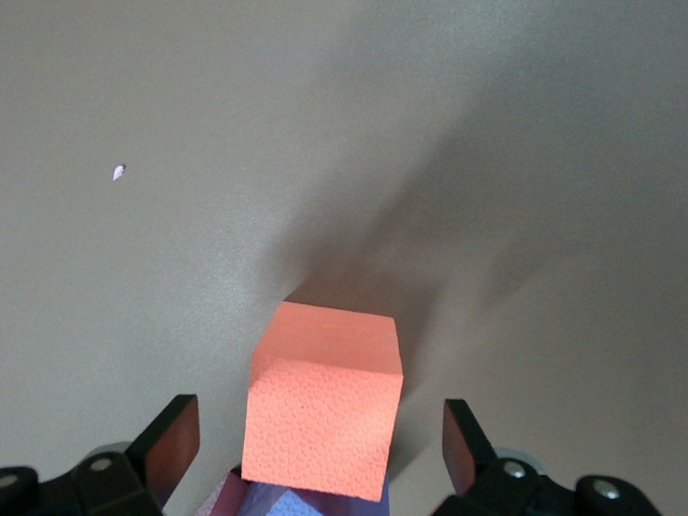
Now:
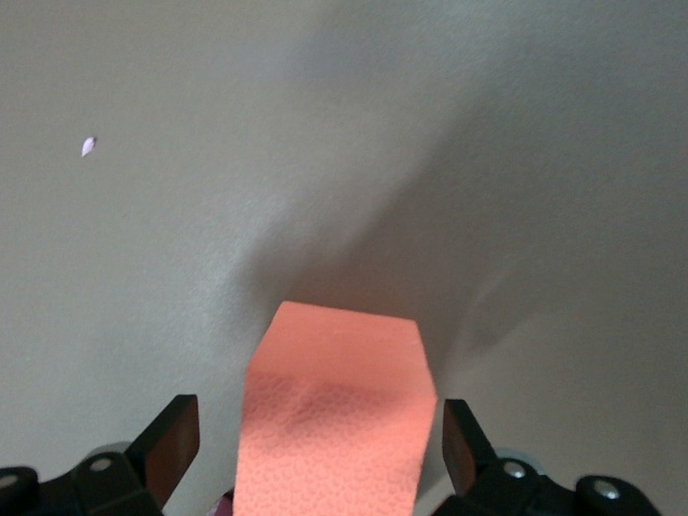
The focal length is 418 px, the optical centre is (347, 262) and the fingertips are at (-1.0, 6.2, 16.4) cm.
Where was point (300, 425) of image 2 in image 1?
[295, 399]
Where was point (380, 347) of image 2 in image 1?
[361, 338]
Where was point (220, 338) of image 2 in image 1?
[229, 333]
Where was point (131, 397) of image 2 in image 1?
[152, 384]
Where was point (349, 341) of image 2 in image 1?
[337, 333]
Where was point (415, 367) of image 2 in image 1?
[389, 353]
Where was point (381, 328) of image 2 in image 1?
[363, 323]
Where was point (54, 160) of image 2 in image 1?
[88, 184]
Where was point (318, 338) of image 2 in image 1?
[311, 331]
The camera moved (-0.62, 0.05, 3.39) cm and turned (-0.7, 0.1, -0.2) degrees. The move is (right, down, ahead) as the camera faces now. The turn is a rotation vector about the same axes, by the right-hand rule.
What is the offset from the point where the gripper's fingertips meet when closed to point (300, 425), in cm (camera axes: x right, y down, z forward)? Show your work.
Same point in image 1: (295, 399)
Lens distortion: small
With the camera's turn undone = (295, 399) rotated by (0.7, -0.1, 0.2) degrees = (294, 393)
Shift in y = 393 − 425 = -32 px
Pixels from centre = 393 − 262 = 131 px
Depth = (focal length × move down − pixels from centre × move ahead) / shift = (418 × 0.05 − 131 × 3.39) / (-32) = (20.9 − 444.09) / (-32) = -423.19 / (-32) = 13.2 cm
Right of the camera = (x − centre x) × depth / focal length = (300 − 347) × 13.2 / 418 = -1.5 cm
Down from the camera = (y − centre y) × depth / focal length = (425 − 262) × 13.2 / 418 = 5.1 cm
Offset = (right, down, depth) − fingertips = (-1.5, 5.1, 13.2) − (-1.0, 6.2, 16.4) = (-0.5, -1.1, -3.2) cm
Between the fingers? maybe
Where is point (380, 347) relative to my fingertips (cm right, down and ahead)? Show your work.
Same point in image 1: (361, 338)
Lens distortion: small
With the camera's turn undone = (361, 338) rotated by (0.7, -0.1, 0.2) degrees = (360, 333)
Shift in x = 360 − 380 = -20 px
Pixels from centre = 360 − 347 = 13 px
Depth = (focal length × move right − pixels from centre × move ahead) / shift = (418 × (-0.62) − 13 × 3.39) / (-20) = (-259.16 − 44.07) / (-20) = -303.23 / (-20) = 15.2 cm
Right of the camera = (x − centre x) × depth / focal length = (380 − 347) × 15.2 / 418 = 1.2 cm
Down from the camera = (y − centre y) × depth / focal length = (347 − 262) × 15.2 / 418 = 3.1 cm
Offset = (right, down, depth) − fingertips = (1.2, 3.1, 15.2) − (-1.0, 6.2, 16.4) = (2.2, -3.1, -1.2) cm
Between the fingers? no
